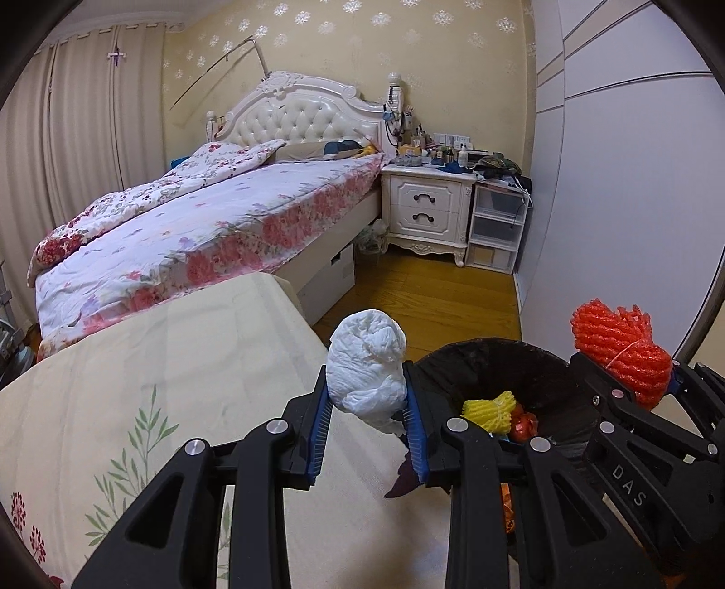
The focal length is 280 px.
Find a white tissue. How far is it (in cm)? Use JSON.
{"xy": [366, 381], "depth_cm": 9.2}
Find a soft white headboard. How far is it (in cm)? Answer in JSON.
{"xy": [290, 107], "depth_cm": 168.3}
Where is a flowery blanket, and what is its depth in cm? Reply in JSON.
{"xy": [245, 224], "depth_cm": 66.7}
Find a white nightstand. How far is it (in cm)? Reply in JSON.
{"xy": [426, 203], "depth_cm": 148.0}
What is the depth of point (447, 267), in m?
1.62
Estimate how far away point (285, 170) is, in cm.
126.8
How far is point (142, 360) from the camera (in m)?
0.22
